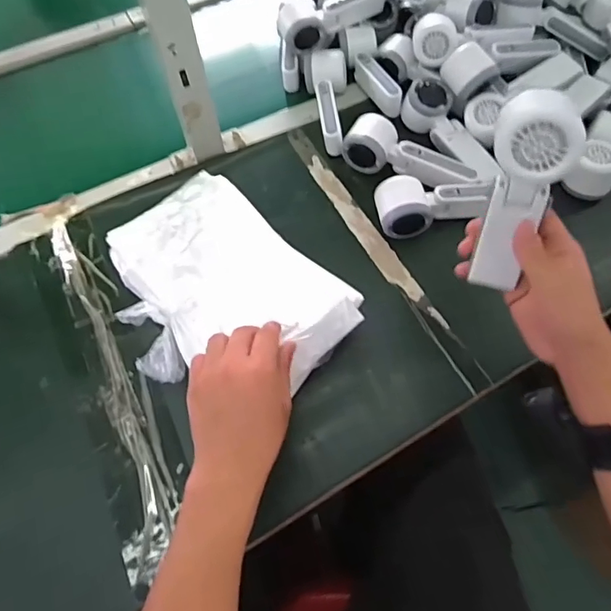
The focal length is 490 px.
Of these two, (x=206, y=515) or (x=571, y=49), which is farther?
(x=571, y=49)

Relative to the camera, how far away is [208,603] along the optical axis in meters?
0.360

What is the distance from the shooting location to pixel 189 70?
49.3cm

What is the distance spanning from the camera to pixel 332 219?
59.5 centimetres

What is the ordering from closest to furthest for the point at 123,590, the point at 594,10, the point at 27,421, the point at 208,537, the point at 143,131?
the point at 208,537 → the point at 123,590 → the point at 27,421 → the point at 594,10 → the point at 143,131

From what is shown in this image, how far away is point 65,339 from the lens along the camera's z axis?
542 millimetres

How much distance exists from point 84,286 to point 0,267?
10.7 cm

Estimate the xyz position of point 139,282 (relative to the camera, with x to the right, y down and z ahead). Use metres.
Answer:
(-0.170, -0.028, 0.506)

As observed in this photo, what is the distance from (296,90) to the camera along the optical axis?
67.7 cm

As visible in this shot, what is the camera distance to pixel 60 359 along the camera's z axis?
0.533 m

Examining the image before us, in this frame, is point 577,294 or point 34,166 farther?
point 34,166

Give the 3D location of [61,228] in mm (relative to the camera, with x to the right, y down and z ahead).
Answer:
(-293, -97, 587)

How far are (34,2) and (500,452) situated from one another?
1.789 metres

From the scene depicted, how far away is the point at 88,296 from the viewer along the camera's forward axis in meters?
0.555

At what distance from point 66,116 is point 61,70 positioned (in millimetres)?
97

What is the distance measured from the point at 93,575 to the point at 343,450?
0.235 meters

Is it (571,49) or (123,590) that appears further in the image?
(571,49)

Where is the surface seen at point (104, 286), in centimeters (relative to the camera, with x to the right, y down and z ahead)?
(-22.4, -2.6, 55.6)

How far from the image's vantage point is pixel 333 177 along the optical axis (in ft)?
2.020

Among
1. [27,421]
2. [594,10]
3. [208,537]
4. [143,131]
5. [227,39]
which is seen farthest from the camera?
[143,131]

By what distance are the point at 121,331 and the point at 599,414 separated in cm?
44.5

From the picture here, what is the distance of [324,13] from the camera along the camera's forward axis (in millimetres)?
637

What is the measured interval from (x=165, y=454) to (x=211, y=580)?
0.152 m
